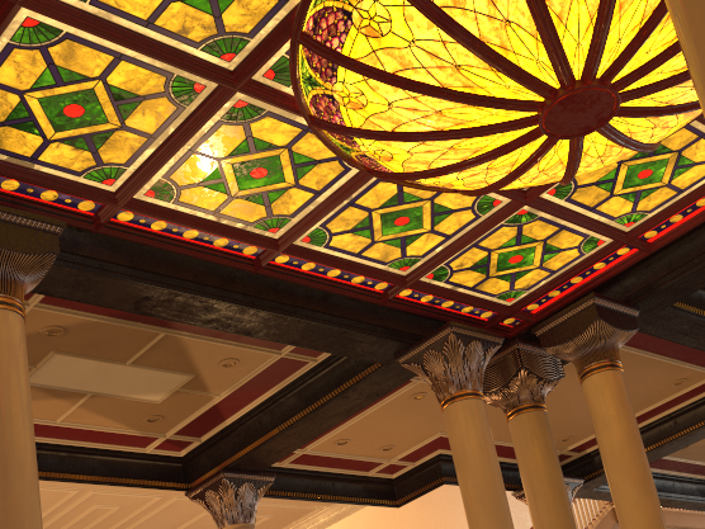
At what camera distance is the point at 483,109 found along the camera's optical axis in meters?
6.10

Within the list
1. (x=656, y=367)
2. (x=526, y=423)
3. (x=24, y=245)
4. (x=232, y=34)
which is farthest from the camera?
(x=656, y=367)

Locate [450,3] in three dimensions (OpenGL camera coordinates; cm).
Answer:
(46, 124, -558)

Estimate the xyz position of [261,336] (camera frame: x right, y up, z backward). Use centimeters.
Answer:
(-68, -55, -845)

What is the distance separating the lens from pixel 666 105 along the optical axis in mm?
6406

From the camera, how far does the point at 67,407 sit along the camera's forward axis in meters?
9.61

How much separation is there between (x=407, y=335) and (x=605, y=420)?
69.0 inches

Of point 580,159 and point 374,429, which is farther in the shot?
point 374,429

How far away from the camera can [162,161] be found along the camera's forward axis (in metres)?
6.79

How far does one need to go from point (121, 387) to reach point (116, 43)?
13.8 ft

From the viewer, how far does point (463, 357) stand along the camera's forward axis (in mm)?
8892

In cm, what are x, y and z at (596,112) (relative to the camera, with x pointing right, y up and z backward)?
(132, 82, -614)

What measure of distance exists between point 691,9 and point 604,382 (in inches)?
276

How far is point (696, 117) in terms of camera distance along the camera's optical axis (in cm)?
728

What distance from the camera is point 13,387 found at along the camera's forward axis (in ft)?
20.0

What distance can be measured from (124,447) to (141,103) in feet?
16.5

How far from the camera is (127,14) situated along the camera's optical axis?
19.1ft

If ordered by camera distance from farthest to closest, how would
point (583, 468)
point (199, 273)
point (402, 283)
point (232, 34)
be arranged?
point (583, 468) → point (402, 283) → point (199, 273) → point (232, 34)

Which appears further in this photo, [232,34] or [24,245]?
[24,245]

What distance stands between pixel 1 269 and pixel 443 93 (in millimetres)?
2637

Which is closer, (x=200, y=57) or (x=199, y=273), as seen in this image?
(x=200, y=57)

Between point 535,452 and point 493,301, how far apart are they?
1.33m

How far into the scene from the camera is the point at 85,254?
23.7 ft
